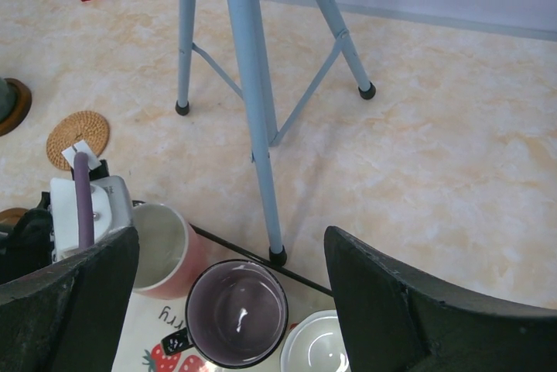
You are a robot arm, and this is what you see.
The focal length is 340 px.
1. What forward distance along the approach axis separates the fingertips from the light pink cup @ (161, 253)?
About 0.095 metres, forward only.
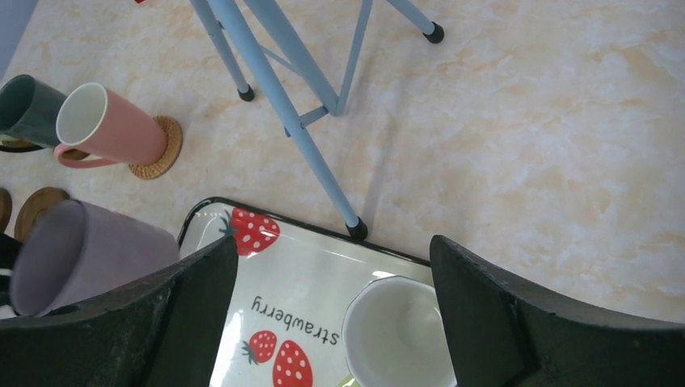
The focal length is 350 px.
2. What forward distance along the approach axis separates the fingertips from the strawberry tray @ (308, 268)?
About 0.107 metres, forward only.
